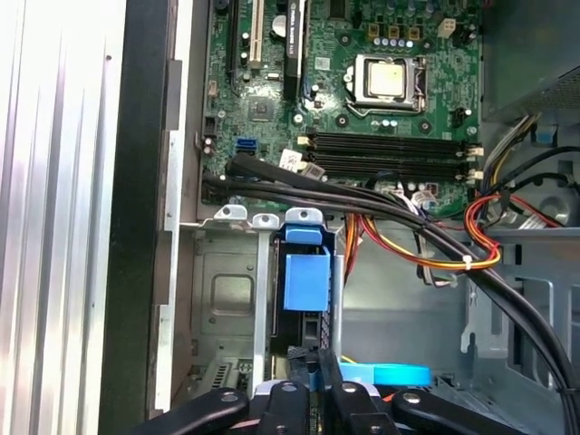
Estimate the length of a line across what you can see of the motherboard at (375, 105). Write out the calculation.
Real span: about 24.6 cm
Opposite edges: (205, 102), (477, 107)
Span in pixels = sqrt((477 - 205)^2 + (107 - 102)^2) = 272 px
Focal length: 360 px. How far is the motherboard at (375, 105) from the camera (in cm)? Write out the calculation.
Depth = focal length * real span / span in pixels = 360 * 24.6 / 272 = 32.6 cm
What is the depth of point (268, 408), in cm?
9.5
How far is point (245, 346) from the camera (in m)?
0.315
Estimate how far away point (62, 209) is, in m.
0.316
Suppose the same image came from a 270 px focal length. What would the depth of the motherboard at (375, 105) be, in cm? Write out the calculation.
Depth = focal length * real span / span in pixels = 270 * 24.6 / 272 = 24.4 cm
